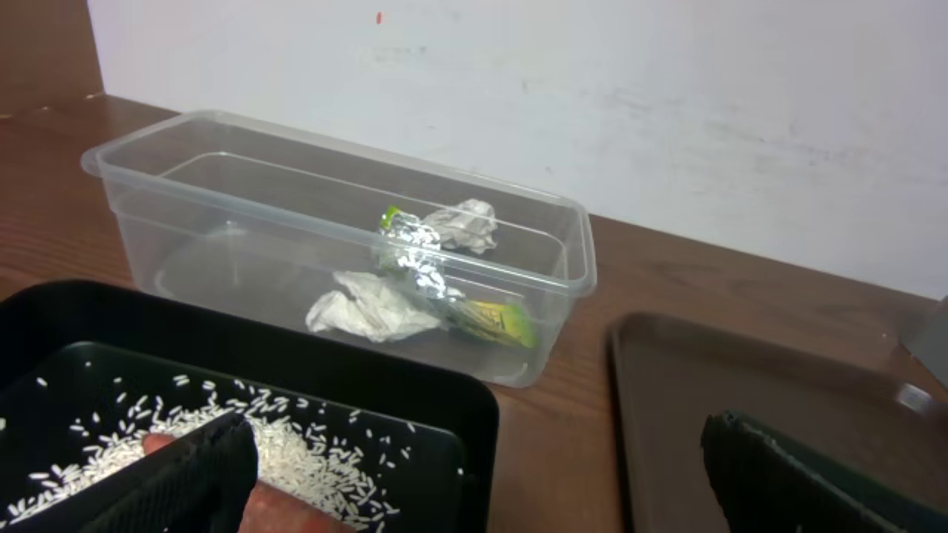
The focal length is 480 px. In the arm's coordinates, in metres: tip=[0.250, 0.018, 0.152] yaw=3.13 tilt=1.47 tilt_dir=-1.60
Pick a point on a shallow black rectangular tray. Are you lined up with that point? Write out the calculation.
Shallow black rectangular tray: at (145, 338)
Where the gripper would land if it went straight down: below the picture
Gap right in the picture: about -0.172 m
Gap up in the picture: about 0.159 m
Picture right, in the arm's axes = (cos(yaw), sin(yaw)) = (cos(3.13), sin(3.13)) = (-1.000, 0.012)
Picture up, in the arm's axes = (-sin(yaw), cos(yaw)) = (-0.012, -1.000)
Move = gap right * picture right + gap up * picture up = -0.172 * (-1.000, 0.012) + 0.159 * (-0.012, -1.000) = (0.170, -0.161) m
Target = tip + move = (0.250, 0.018) + (0.170, -0.161) = (0.420, -0.143) m
Distance to move = sqrt(0.170^2 + (-0.161)^2) = 0.234 m
Lined up (within 0.02 m)? 0.234 >= 0.02, so no
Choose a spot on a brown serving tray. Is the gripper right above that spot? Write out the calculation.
Brown serving tray: at (692, 370)
Where the gripper would land if it went straight down: below the picture
Gap right in the picture: about 0.218 m
Gap up in the picture: about 0.227 m
Picture right, in the arm's axes = (cos(yaw), sin(yaw)) = (cos(3.13), sin(3.13)) = (-1.000, 0.012)
Picture up, in the arm's axes = (-sin(yaw), cos(yaw)) = (-0.012, -1.000)
Move = gap right * picture right + gap up * picture up = 0.218 * (-1.000, 0.012) + 0.227 * (-0.012, -1.000) = (-0.221, -0.224) m
Target = tip + move = (0.250, 0.018) + (-0.221, -0.224) = (0.029, -0.206) m
Distance to move = sqrt((-0.221)^2 + (-0.224)^2) = 0.315 m
Lined up (within 0.02 m)? 0.315 >= 0.02, so no
